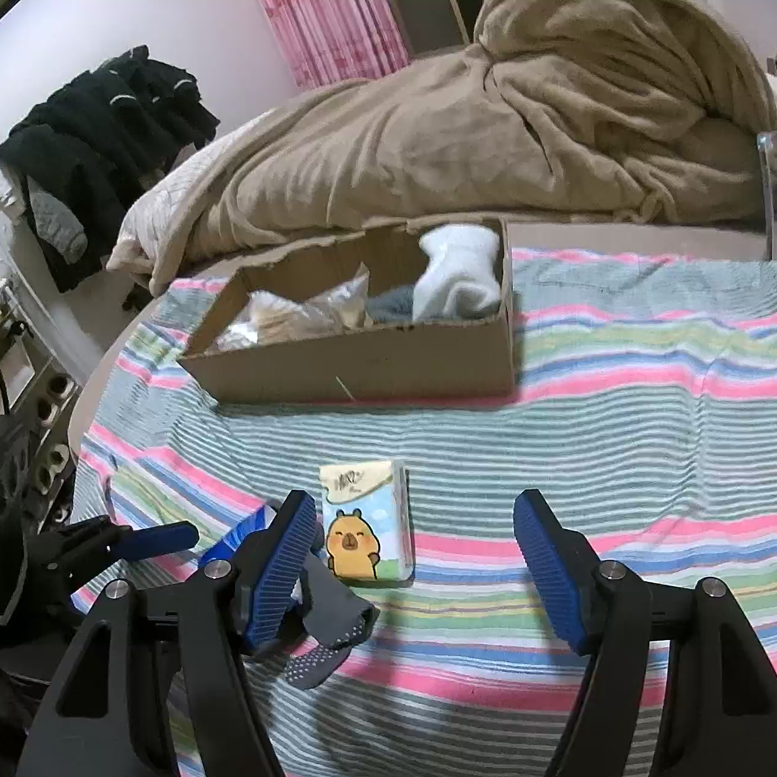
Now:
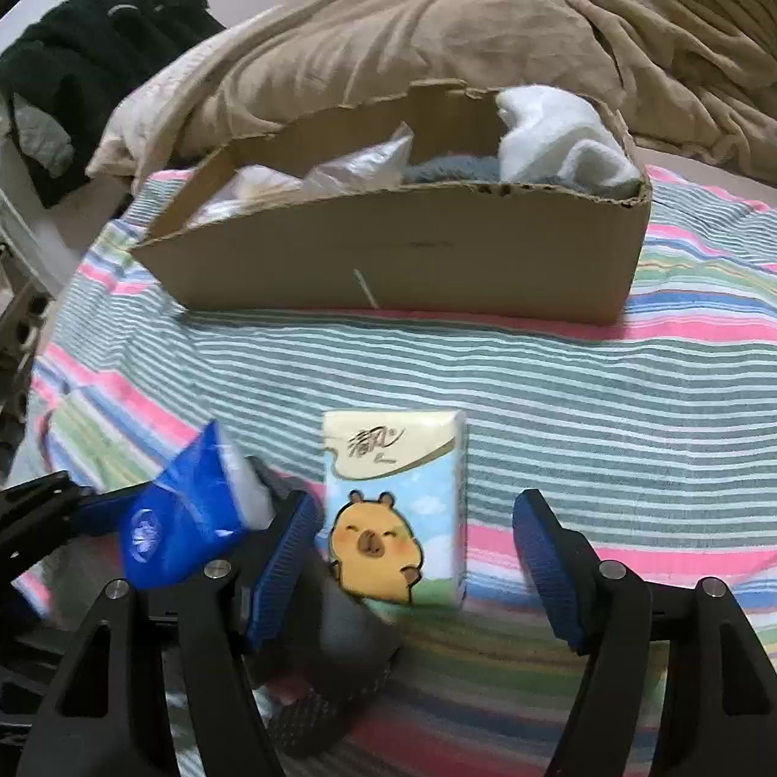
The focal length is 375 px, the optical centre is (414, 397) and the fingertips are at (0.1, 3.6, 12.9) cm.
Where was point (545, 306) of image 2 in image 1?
[458, 389]
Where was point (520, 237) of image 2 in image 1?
[428, 352]
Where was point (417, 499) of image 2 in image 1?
[373, 511]
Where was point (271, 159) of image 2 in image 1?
[273, 285]
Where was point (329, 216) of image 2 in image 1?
[316, 348]
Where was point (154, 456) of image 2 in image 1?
[202, 505]
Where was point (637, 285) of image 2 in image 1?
[529, 362]
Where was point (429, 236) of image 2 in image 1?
[376, 356]
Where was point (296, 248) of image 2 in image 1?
[297, 366]
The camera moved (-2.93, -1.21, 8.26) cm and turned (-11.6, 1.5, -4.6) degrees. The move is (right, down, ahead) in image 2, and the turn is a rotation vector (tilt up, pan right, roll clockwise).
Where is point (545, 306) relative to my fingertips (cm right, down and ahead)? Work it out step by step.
Match in image 1: (458, 389)
Lens distortion: too large to triangulate
Depth by eye ≈ 14.2 cm
Right of the camera ≈ 5.3 cm
Down from the camera ≈ -3.7 cm
Offset = (right, down, depth) - fingertips = (5.3, -3.7, 14.2) - (0.1, 3.6, 12.9) = (5.2, -7.3, 1.3) cm
Between the fingers? no
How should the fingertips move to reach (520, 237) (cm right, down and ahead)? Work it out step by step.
Match in image 1: (428, 352)
Lens distortion: too large to triangulate
Depth by eye ≈ 11.4 cm
Right of the camera ≈ 3.6 cm
Down from the camera ≈ -5.4 cm
Offset = (right, down, depth) - fingertips = (3.6, -5.4, 11.4) - (0.1, 3.6, 12.9) = (3.5, -9.0, -1.5) cm
Between the fingers? no
